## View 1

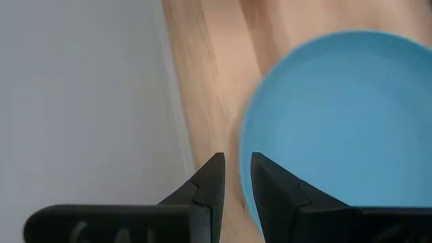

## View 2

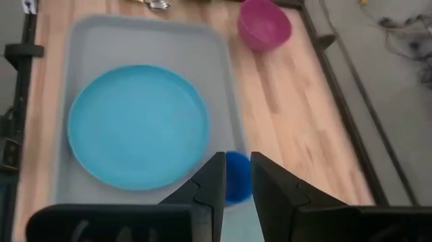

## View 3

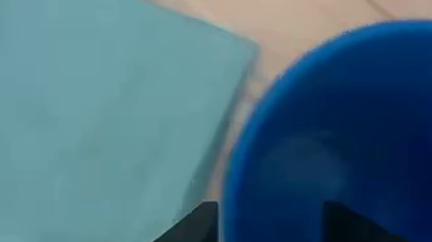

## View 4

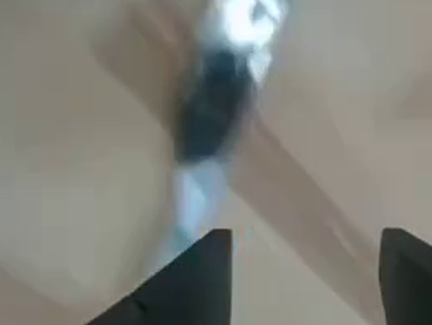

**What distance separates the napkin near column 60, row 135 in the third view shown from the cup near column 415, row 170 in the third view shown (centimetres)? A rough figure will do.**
About 15 centimetres, straight-line.

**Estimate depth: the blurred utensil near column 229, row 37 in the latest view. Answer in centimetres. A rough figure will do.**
The camera is 14 centimetres from the blurred utensil near column 229, row 37 in the latest view.

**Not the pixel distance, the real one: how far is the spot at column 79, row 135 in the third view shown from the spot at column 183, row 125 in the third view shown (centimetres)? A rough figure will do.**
Estimated: 5 centimetres.

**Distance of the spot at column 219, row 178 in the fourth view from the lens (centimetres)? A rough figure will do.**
15 centimetres or so.

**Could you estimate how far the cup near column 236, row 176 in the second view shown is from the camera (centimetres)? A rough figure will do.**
40 centimetres, roughly.

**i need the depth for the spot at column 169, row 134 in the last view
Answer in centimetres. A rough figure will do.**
Close to 15 centimetres.

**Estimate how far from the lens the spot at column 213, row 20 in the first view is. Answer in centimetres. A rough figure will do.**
The camera is 25 centimetres from the spot at column 213, row 20 in the first view.

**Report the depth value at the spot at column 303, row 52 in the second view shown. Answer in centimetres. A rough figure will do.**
It's 67 centimetres away.

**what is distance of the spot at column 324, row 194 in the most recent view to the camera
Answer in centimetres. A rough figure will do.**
I'd say 17 centimetres.

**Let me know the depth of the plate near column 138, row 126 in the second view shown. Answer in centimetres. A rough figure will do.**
About 43 centimetres.

